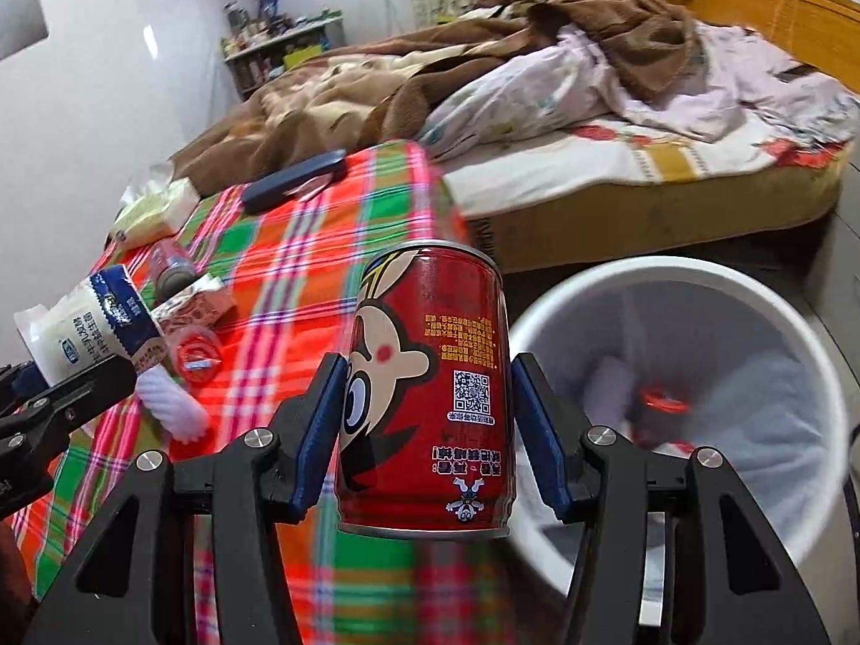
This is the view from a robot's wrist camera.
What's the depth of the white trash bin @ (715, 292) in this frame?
~22.4 centimetres
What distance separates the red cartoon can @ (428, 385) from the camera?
~9.0 centimetres
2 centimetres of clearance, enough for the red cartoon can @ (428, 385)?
no
